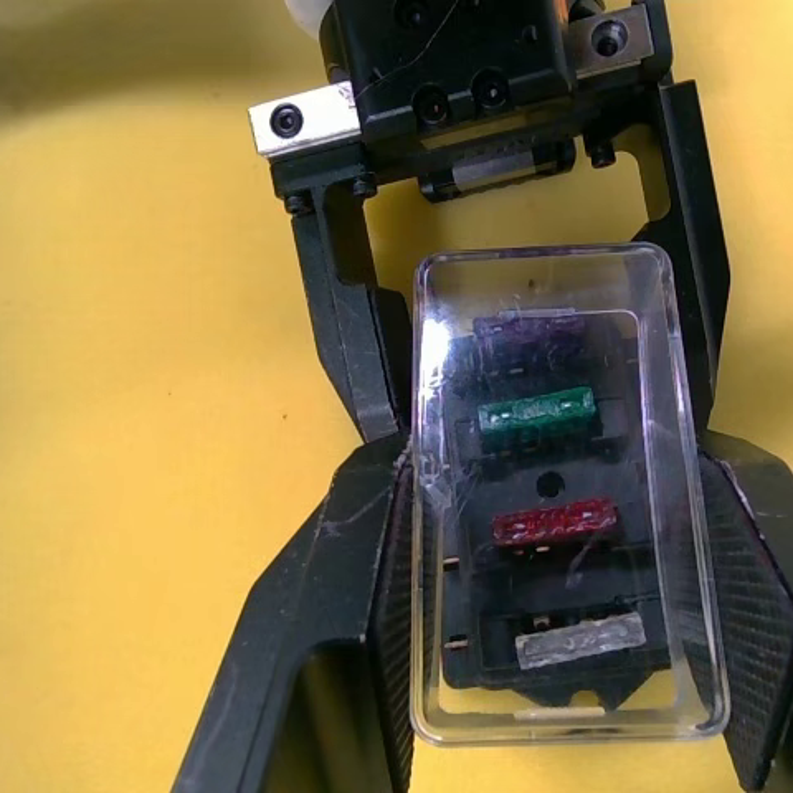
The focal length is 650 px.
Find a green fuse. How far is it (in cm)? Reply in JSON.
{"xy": [524, 422], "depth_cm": 9.4}
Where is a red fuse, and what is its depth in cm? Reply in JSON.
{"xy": [575, 521], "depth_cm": 9.1}
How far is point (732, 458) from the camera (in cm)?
8.5
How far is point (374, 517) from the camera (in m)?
0.074
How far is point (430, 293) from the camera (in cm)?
10.2
